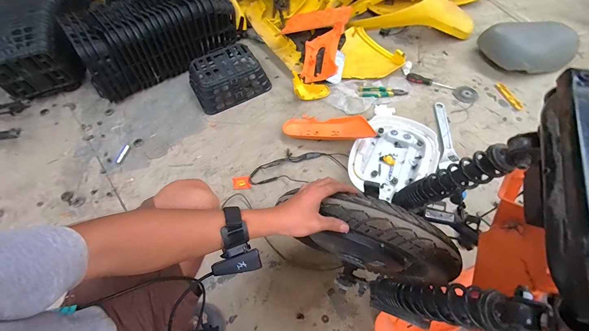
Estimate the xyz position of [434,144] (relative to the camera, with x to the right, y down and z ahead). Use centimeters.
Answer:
(49.6, -7.3, 93.9)

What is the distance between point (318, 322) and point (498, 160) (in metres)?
0.569

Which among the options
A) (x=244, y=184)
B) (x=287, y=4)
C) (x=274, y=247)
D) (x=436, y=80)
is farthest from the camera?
(x=287, y=4)

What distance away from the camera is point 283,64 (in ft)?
4.168

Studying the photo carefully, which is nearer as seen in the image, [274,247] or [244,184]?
[274,247]

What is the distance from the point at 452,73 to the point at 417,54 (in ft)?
0.601

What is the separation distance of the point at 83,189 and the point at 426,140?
47.41 inches

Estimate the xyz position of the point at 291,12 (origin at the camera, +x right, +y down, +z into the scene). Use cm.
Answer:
(-1.6, -82.0, 142.2)

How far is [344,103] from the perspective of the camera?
1.088 meters

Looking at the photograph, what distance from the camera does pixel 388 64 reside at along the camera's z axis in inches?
46.63

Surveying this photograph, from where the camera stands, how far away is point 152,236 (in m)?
0.323

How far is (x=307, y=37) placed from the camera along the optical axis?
1253mm

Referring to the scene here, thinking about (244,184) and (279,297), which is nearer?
(279,297)

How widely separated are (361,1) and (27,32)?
139.1cm

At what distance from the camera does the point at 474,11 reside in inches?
53.04

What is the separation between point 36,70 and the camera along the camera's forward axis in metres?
1.027

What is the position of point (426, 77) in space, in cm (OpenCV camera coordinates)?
(56.7, -38.1, 114.2)

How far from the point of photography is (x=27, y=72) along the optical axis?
40.28 inches

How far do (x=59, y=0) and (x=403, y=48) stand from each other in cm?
156.5

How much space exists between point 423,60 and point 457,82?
18.3cm

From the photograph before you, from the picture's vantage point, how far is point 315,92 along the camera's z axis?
112.7 cm

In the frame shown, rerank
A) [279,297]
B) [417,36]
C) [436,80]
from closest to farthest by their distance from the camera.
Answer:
[279,297], [436,80], [417,36]

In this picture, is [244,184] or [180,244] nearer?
[180,244]
